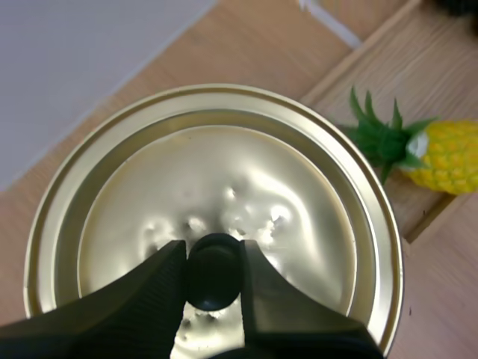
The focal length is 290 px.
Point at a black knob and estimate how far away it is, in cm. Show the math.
Location: (213, 283)
Opposite edges: (213, 233), (213, 311)
Apparent size = 311 − 233 = 78 px
Physical size ≈ 3.1 cm
Distance from the camera = focal length × physical size / apparent size = 290 × 3.1 / 78 = 11.5 cm
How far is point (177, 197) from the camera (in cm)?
14.9
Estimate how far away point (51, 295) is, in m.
0.135
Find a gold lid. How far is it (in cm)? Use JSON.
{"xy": [224, 179], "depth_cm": 15.0}
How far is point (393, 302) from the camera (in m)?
0.135
